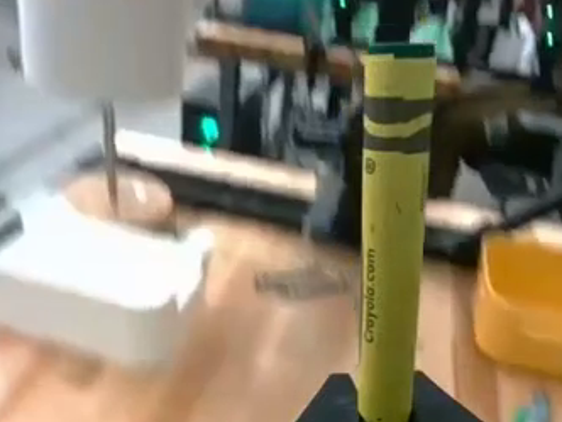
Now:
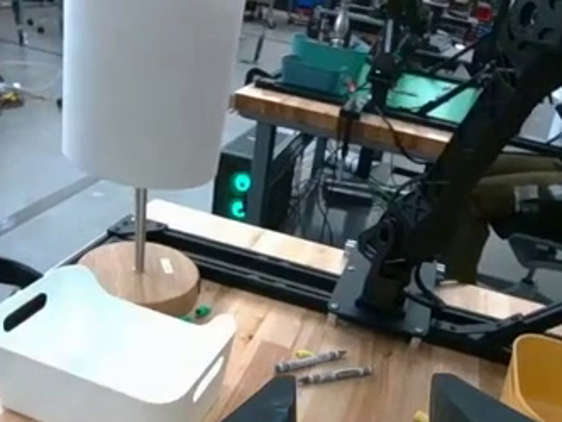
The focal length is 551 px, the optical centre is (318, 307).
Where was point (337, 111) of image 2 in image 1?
[301, 47]
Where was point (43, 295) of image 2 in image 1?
[17, 217]
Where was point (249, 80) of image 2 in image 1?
[208, 15]
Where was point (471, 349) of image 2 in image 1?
[444, 256]
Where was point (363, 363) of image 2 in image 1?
[340, 274]
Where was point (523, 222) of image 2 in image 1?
[494, 153]
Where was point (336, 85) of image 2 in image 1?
[298, 16]
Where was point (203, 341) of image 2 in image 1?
[182, 254]
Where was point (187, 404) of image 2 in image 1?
[171, 313]
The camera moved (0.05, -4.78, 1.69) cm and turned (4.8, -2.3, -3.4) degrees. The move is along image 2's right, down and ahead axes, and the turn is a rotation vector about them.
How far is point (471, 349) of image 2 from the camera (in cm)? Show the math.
Match in image 1: (444, 256)
Lens distortion: small
Corrected for the turn = (444, 256) rotated by (-4.8, 2.3, 3.4) degrees = (468, 310)
Shift in y = 310 - 349 = -39 px
Pixels from centre = 310 - 307 = 3 px
Depth = (focal length · move down - pixels from centre · move ahead) / shift = (551 · (-4.78) - 3 · 1.69) / (-39) = (-2633.78 - 5.07) / (-39) = -2638.85 / (-39) = 67.7 cm
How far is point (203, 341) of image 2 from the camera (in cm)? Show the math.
Match in image 1: (182, 254)
Lens distortion: small
Corrected for the turn = (182, 254) rotated by (-4.8, 2.3, 3.4) degrees = (208, 293)
Shift in y = 293 - 341 = -48 px
Pixels from centre = 293 - 307 = -14 px
Depth = (focal length · move down - pixels from centre · move ahead) / shift = (551 · (-4.78) - (-14) · 1.69) / (-48) = (-2633.78 - (-23.66)) / (-48) = -2610.12 / (-48) = 54.4 cm
